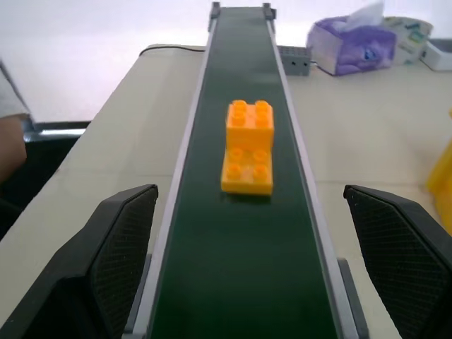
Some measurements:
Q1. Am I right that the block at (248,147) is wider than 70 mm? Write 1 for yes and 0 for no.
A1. 0

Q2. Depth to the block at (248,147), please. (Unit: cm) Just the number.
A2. 17.1

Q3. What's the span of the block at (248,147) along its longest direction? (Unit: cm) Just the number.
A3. 5.6

